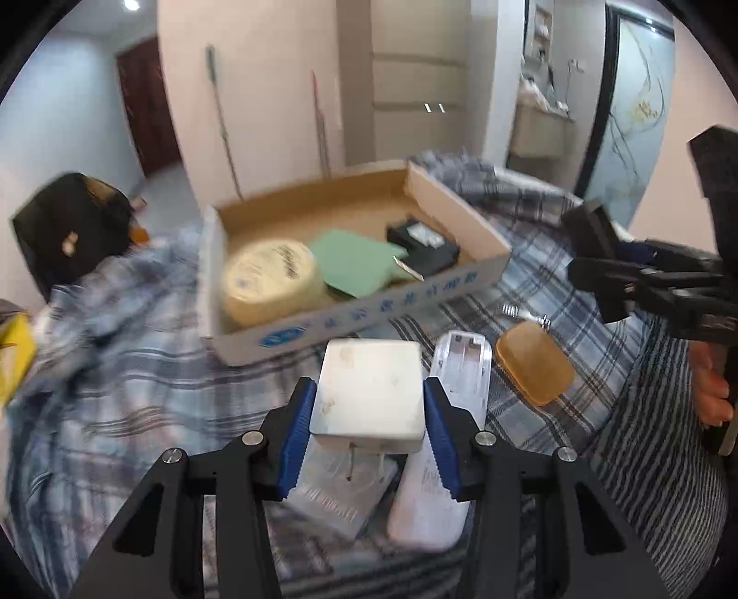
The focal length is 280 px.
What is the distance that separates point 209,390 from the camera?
0.18 meters

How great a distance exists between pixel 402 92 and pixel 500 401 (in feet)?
4.36

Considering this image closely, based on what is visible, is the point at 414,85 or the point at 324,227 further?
the point at 414,85

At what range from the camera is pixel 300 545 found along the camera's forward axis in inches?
4.43

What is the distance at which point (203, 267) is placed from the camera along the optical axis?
198mm

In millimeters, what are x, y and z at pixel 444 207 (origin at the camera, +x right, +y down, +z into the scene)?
(82, -112, 283)

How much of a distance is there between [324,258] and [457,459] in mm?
214

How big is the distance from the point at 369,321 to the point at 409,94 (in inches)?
50.88

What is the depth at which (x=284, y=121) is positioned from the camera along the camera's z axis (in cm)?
126.8

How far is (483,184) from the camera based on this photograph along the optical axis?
0.32 metres

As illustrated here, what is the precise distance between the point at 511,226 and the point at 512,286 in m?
0.11

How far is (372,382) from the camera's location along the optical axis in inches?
4.65

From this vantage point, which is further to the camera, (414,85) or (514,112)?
(514,112)

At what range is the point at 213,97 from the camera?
993mm

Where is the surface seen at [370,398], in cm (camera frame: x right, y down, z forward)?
(0.1, 3.6, 11.3)

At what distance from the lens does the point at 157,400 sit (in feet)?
0.49

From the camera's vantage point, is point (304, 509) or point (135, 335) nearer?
point (304, 509)

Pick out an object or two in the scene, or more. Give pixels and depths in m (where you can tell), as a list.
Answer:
- clear packet (336, 494)
- round yellow tub (270, 280): 0.175 m
- cardboard box (369, 303): 0.186 m
- white square box (369, 390): 0.116 m
- black pack (421, 245): 0.248 m
- orange soap-like block (534, 361): 0.172 m
